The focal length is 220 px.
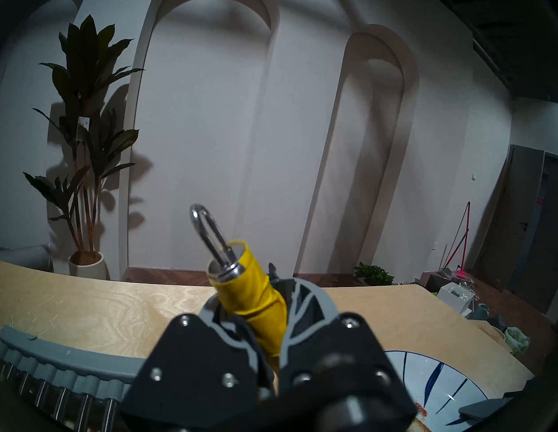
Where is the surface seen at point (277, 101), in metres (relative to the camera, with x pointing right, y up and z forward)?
(-0.008, 0.738, 1.351)

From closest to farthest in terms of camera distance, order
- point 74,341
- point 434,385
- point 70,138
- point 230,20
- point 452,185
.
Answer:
point 74,341 < point 434,385 < point 70,138 < point 230,20 < point 452,185

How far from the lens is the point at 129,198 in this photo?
4.635 feet

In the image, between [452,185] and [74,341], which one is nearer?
[74,341]

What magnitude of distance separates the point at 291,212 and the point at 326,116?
72.6 cm

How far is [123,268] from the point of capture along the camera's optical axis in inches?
56.02

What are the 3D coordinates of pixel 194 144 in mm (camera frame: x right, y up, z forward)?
(-583, 498, 1445)

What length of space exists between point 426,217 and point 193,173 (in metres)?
2.201

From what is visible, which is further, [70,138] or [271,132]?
[271,132]

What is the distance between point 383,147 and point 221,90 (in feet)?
4.811

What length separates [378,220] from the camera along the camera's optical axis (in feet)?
6.581

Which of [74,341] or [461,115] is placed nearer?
[74,341]

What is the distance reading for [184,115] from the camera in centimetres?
137.2

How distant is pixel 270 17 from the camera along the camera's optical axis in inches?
52.16

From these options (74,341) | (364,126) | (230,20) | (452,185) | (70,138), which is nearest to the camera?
(74,341)

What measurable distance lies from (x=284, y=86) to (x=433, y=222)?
198.7 cm

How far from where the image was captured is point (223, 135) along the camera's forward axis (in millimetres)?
1482

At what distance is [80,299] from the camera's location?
0.821 feet

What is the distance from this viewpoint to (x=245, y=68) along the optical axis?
54.97 inches

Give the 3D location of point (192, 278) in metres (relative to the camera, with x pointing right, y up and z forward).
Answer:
(-0.667, -0.481, 1.612)

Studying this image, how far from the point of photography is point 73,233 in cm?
105.3

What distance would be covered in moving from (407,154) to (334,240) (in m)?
1.001

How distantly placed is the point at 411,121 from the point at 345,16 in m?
0.994
